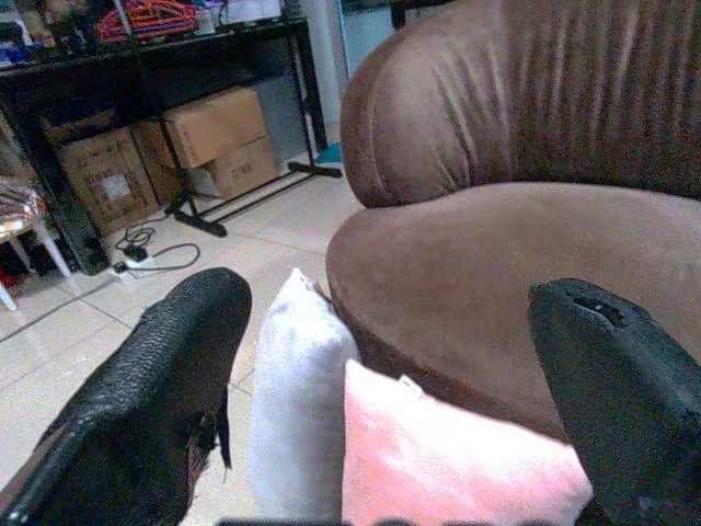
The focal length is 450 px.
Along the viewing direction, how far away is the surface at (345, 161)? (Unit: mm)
809 mm
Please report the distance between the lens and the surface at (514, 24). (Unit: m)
0.782 m
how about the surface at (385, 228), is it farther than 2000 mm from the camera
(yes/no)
no
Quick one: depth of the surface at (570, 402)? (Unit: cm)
8.6 cm
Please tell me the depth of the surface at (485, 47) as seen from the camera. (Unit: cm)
79.0 cm
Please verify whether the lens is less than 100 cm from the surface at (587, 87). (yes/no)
yes
